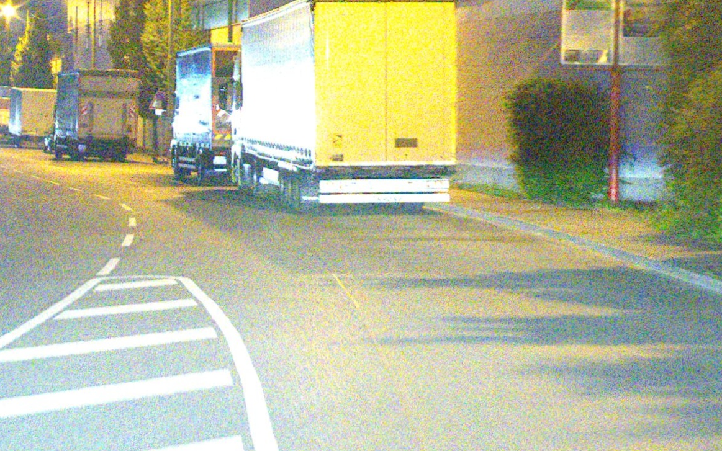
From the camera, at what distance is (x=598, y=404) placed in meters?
12.4

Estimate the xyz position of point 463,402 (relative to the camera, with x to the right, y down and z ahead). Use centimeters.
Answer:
(59, 102, 1244)

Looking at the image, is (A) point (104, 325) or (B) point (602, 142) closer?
(A) point (104, 325)

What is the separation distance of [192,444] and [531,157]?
32.0 m

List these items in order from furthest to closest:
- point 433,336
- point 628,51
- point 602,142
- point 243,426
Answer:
point 602,142 → point 628,51 → point 433,336 → point 243,426

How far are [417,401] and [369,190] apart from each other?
25.7 m

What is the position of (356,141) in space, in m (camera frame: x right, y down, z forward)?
(-0.08, -1.47, 37.65)

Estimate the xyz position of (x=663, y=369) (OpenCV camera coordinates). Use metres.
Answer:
(2.01, 0.95, 14.24)

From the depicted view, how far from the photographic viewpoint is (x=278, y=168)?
158ft

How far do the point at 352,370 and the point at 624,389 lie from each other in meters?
1.87

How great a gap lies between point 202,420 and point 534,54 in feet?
114

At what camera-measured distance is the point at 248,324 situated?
16933mm

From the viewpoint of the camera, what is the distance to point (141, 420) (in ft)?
37.3

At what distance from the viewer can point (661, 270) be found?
2350cm

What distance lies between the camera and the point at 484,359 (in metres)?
14.7

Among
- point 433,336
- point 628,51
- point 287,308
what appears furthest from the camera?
point 628,51

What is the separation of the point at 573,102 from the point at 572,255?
1485 cm

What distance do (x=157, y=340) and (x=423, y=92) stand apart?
2258 centimetres

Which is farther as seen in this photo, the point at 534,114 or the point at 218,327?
the point at 534,114

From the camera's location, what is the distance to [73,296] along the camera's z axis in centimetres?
1948

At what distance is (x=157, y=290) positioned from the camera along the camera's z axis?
20363 millimetres

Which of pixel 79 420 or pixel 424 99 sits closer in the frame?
pixel 79 420

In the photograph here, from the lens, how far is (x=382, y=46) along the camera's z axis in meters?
37.7
